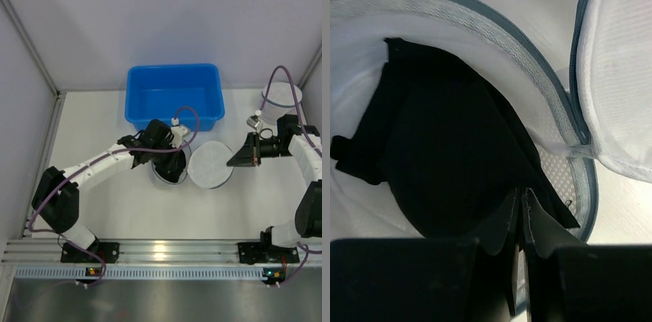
What lateral correction lines the TCP up with the black bra seen at <448, 147>? In centimeters, please.
5.6 to the left
